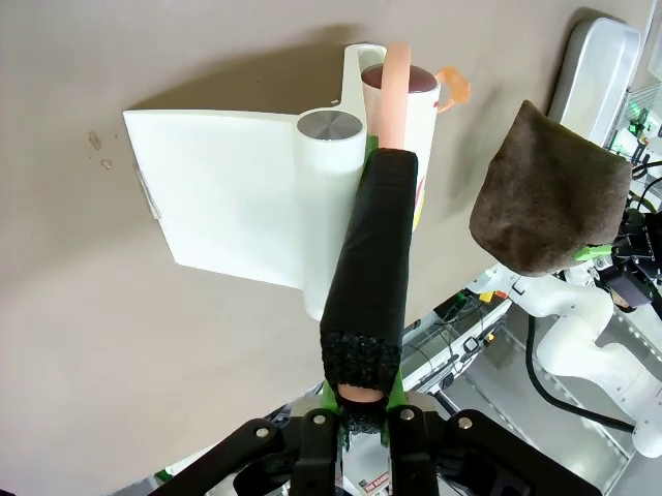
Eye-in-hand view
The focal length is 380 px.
Prompt: Someone mistakenly called the bigger of these two the smaller one. Which did they call smaller, the brown cloth at (552, 195) or the rough black foam sleeve at (362, 324)?
1. the rough black foam sleeve
2. the brown cloth
Response: 2. the brown cloth

Prompt: Where should a robot be, right or left of the brown cloth at (552, 195), to push it away from the side edge of the picture it's nearest?
1. right
2. left
Response: 1. right

Prompt: If the rough black foam sleeve at (362, 324) rested centered on top of the brown cloth at (552, 195), would it hide the brown cloth at (552, 195) from a camera looking straight down?
1. no
2. yes
Response: 1. no

